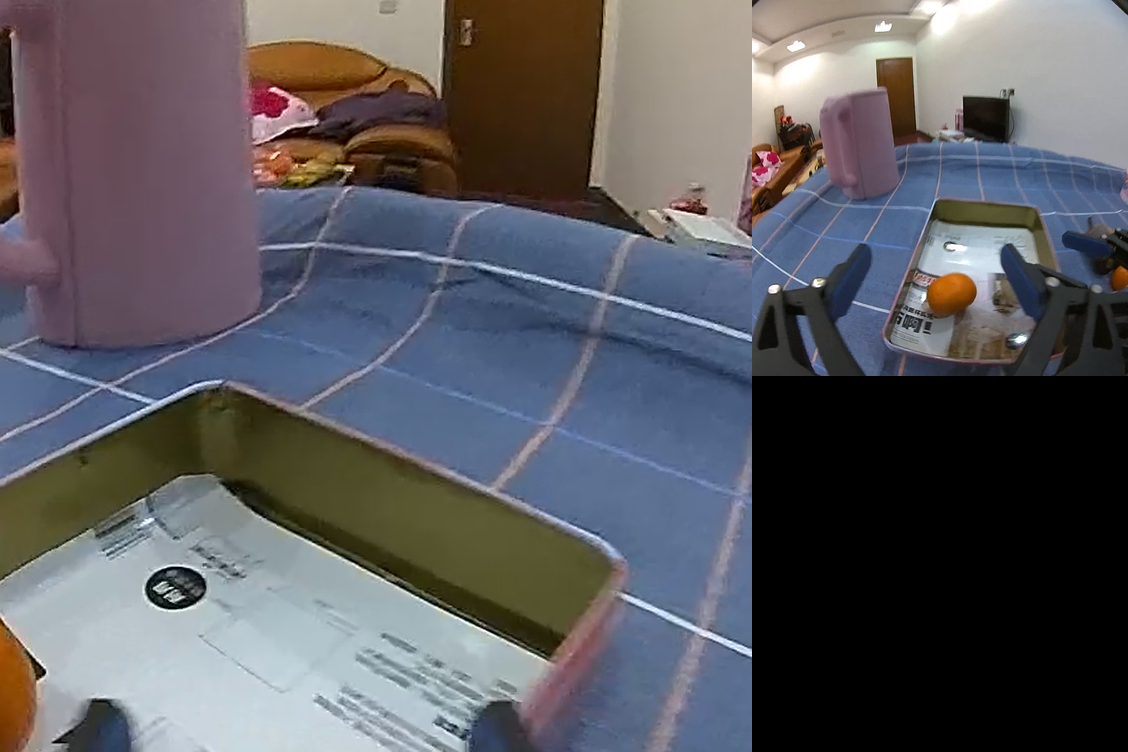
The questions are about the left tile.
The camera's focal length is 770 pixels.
Quick one: depth of the surface at (531,384), in millimeters?
roughly 358 mm
How far from the camera would you say the surface at (710,355) is, in millimeters?
roughly 343 mm
What is the depth value of the surface at (363,10), in millimeters?
roughly 3915 mm
